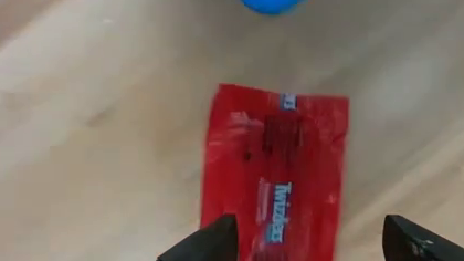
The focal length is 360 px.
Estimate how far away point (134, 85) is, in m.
0.152
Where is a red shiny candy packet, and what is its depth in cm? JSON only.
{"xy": [275, 136], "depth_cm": 15.7}
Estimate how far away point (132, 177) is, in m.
0.157
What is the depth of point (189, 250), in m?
0.080
